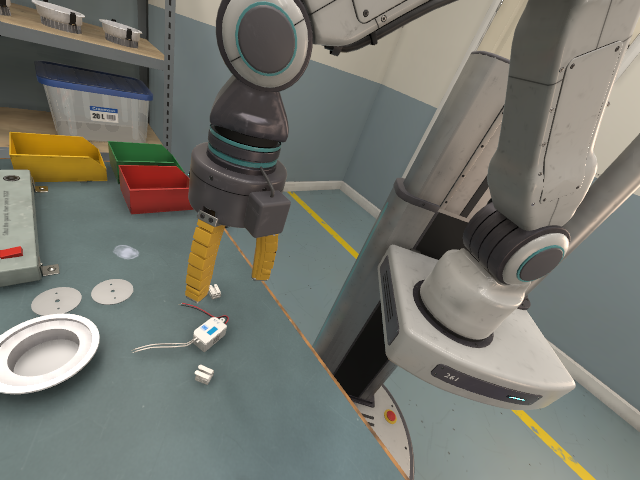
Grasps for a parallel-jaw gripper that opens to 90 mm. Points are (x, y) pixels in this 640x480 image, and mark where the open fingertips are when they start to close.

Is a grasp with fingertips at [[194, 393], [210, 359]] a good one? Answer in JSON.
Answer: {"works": true}

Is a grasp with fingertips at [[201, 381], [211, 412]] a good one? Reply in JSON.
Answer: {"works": false, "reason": "finger_hits_object"}

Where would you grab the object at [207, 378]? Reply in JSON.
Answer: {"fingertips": [[196, 388], [211, 364]]}

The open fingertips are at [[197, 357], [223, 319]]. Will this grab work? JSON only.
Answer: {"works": true}

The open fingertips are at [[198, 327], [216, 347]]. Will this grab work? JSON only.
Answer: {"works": true}

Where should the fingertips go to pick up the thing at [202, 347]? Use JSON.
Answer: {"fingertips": [[181, 349], [233, 326]]}

